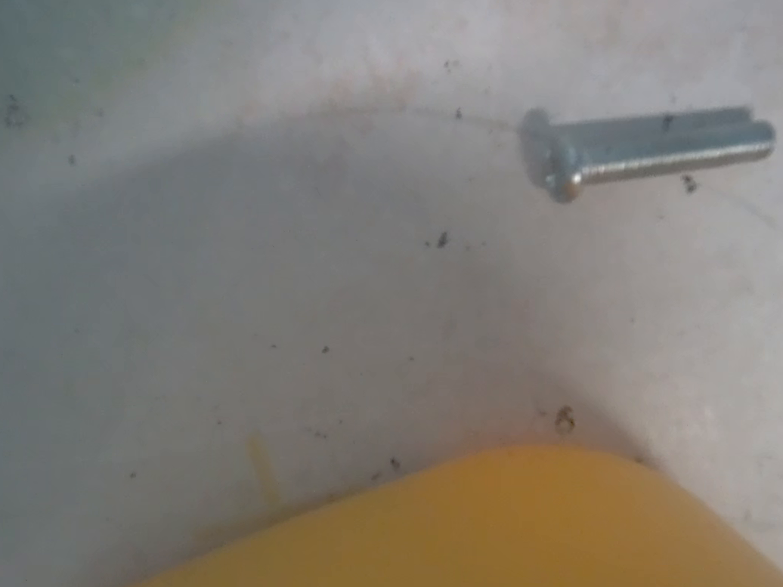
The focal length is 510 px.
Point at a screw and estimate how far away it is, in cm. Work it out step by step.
Pixel: (603, 150)
Endpoints: (525, 155), (770, 153)
Span in the image = √((770 - 525)² + (155 - 153)²) = 245 px
Actual span ≈ 3.8 cm
Depth = focal length × actual span / span in the image = 510 × 3.8 / 245 = 7.9 cm
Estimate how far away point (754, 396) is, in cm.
8.9
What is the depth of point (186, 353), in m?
0.09
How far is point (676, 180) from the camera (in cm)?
8.0
